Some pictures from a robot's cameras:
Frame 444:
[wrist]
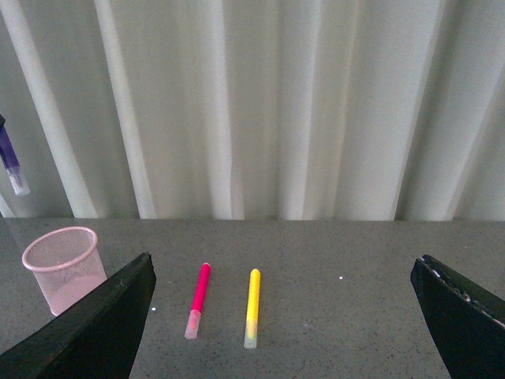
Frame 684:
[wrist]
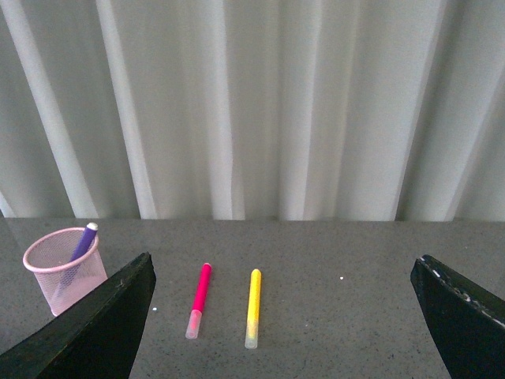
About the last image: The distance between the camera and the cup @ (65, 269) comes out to 39 centimeters.
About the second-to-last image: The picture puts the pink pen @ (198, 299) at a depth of 45 centimeters.
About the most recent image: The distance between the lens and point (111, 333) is 8 centimeters.
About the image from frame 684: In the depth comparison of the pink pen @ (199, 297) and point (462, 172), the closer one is the pink pen @ (199, 297).
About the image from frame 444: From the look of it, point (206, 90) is 55 centimeters from the camera.
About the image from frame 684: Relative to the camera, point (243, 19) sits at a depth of 50 centimeters.
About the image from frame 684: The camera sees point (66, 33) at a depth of 51 centimeters.
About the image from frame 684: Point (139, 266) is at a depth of 9 centimeters.
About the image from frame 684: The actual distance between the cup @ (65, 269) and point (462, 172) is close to 67 centimeters.
